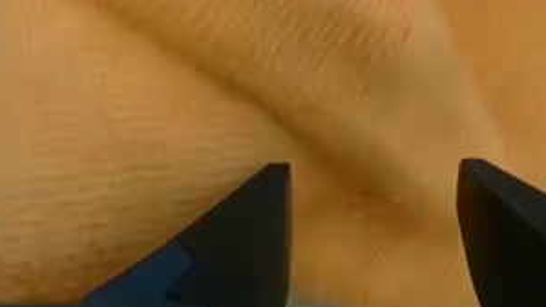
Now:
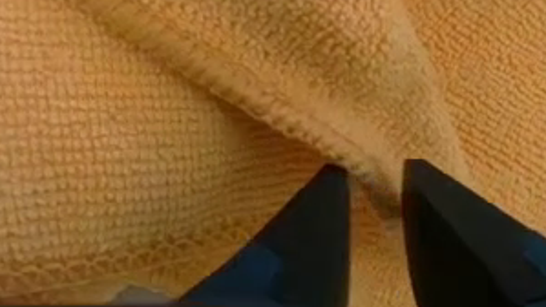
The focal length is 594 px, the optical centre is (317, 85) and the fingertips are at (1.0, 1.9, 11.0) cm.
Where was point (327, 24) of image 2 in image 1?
[357, 17]
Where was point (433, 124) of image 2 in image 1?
[464, 104]
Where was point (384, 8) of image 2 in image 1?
out of view
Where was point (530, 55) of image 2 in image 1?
out of view
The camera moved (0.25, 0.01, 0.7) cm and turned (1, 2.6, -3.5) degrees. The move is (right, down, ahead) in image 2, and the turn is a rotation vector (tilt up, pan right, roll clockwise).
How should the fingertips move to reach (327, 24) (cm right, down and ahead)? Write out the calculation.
Same point in image 1: (357, 17)
Lens distortion: small
Corrected for the turn = (357, 17) rotated by (-1, -2.6, 3.5) degrees = (334, 29)
Shift in x = 334 - 327 = 7 px, too small to triangulate
Depth ~ 9.9 cm
Right of the camera = (x - centre x) * depth / focal length = (327 - 317) * 9.9 / 594 = 0.2 cm
Down from the camera = (y - centre y) * depth / focal length = (24 - 85) * 9.9 / 594 = -1.0 cm
Offset = (right, down, depth) - fingertips = (0.2, -1.0, 9.9) - (1.0, 1.9, 11.0) = (-0.8, -2.9, -1.1) cm
Would the fingertips close on that exact spot? no
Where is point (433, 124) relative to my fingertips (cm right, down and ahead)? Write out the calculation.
Same point in image 1: (464, 104)
Lens distortion: small
Corrected for the turn = (464, 104) rotated by (-1, -2.6, 3.5) degrees = (434, 122)
Shift in y = 122 - 124 = -2 px, too small to triangulate
Depth ~ 11.6 cm
Right of the camera = (x - centre x) * depth / focal length = (433 - 317) * 11.6 / 594 = 2.3 cm
Down from the camera = (y - centre y) * depth / focal length = (124 - 85) * 11.6 / 594 = 0.8 cm
Offset = (right, down, depth) - fingertips = (2.3, 0.8, 11.6) - (1.0, 1.9, 11.0) = (1.3, -1.1, 0.6) cm
Would the fingertips close on that exact spot? maybe
